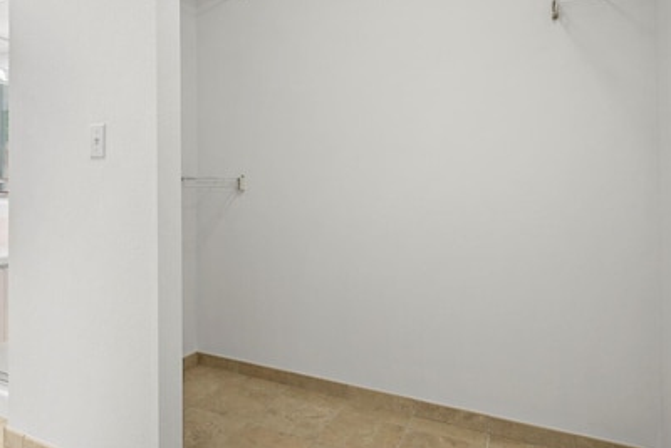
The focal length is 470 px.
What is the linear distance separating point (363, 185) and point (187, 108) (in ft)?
3.65

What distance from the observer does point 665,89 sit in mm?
1781

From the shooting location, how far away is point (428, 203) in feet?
7.20

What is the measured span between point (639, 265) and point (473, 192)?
625 mm

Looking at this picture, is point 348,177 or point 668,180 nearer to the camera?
point 668,180

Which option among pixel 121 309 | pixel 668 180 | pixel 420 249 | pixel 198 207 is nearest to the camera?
pixel 121 309

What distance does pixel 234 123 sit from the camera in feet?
8.25

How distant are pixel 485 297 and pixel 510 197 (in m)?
0.44

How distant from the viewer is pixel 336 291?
2.39m

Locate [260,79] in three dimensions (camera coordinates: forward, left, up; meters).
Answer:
(2.44, 0.41, 0.78)

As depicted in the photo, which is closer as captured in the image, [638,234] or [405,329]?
[638,234]

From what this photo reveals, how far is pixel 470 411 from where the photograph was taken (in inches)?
86.5

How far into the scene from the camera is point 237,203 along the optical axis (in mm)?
2549

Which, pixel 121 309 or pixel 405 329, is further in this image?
pixel 405 329

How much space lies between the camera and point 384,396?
2.32m

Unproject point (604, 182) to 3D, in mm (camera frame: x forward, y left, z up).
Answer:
(1951, -995, 169)

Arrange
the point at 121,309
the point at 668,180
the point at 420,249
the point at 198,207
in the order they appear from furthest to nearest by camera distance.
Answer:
the point at 198,207 > the point at 420,249 > the point at 668,180 > the point at 121,309

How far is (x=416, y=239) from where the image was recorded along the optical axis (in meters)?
2.23

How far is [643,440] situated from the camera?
1.99 metres

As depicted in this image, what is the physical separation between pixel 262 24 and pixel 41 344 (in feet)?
6.03

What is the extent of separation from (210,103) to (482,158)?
1458mm

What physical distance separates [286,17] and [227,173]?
0.89 m

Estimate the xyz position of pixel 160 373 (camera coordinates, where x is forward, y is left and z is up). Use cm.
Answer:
(141, 54, -46)
